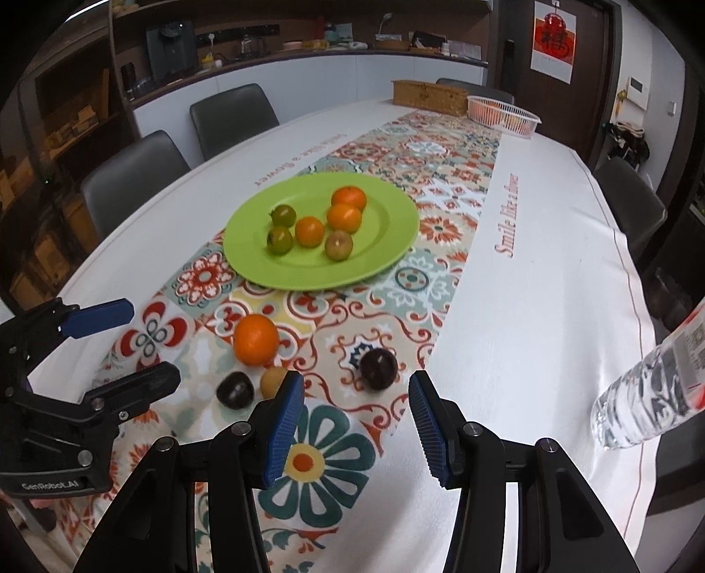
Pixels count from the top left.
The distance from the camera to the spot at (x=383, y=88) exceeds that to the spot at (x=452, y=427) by 1392 millimeters.
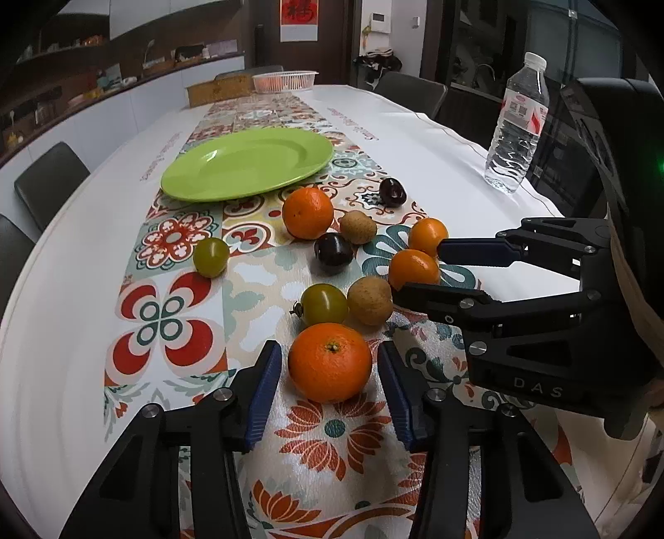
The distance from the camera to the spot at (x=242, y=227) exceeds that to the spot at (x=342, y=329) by 94 millimeters.
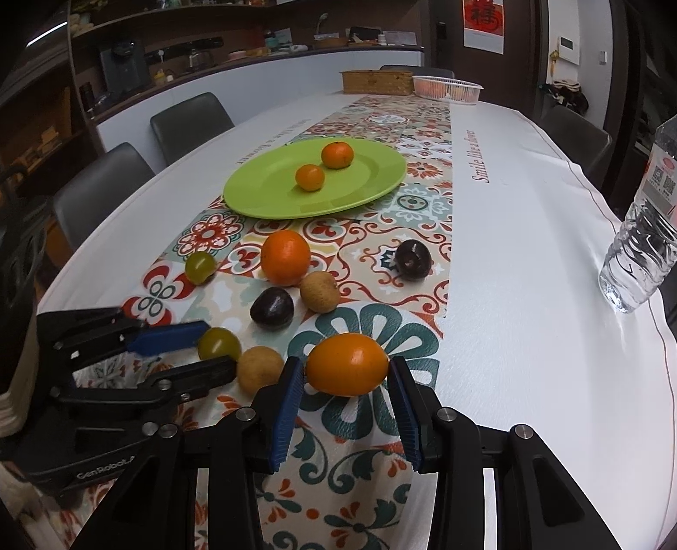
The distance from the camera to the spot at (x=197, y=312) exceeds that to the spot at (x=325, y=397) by 53 millimeters.
